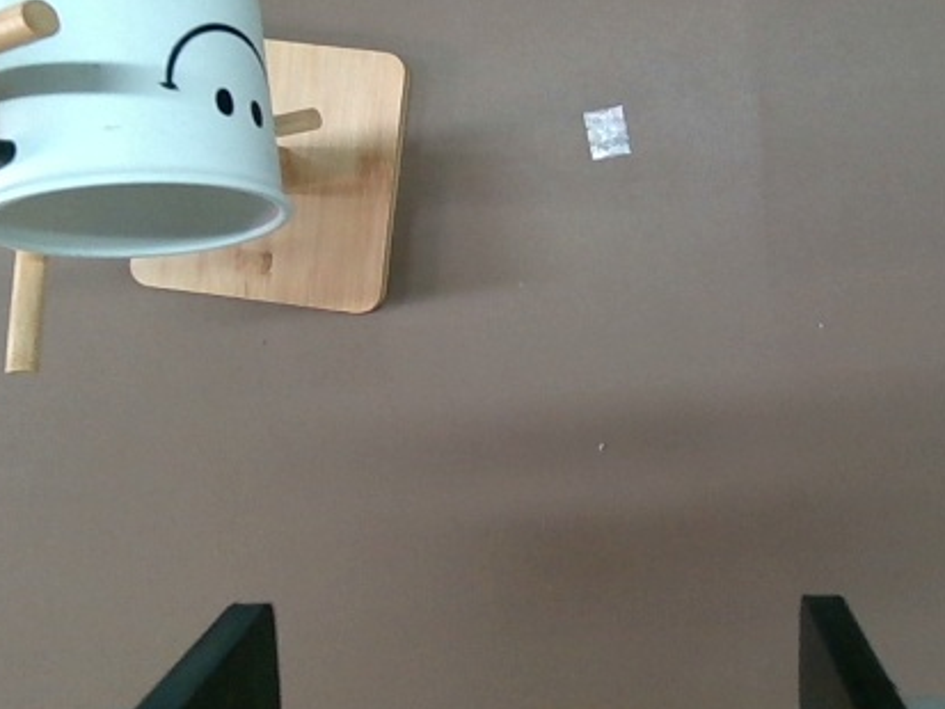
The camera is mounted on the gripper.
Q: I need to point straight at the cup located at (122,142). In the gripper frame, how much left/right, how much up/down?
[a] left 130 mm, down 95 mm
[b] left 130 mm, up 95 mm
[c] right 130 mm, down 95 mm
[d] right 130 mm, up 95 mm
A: [b] left 130 mm, up 95 mm
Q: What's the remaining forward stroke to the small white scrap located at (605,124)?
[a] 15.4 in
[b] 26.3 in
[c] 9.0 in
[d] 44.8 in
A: [a] 15.4 in
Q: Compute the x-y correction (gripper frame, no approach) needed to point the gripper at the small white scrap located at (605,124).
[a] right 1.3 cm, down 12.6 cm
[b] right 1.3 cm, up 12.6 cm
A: [b] right 1.3 cm, up 12.6 cm
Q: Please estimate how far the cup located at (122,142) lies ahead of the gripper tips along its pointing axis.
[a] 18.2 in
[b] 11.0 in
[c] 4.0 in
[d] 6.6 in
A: [c] 4.0 in
